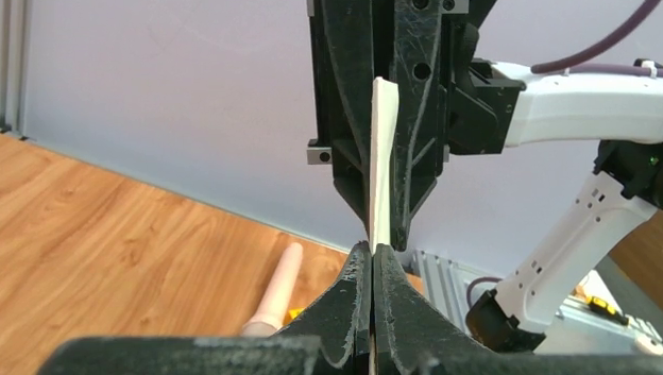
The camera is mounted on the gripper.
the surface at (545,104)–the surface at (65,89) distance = 29.0 in
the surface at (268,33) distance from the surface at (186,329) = 17.5 in
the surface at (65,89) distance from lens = 30.7 in
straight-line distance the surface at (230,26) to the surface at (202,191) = 11.6 in
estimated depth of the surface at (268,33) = 28.5 in
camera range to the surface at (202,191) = 33.5 in
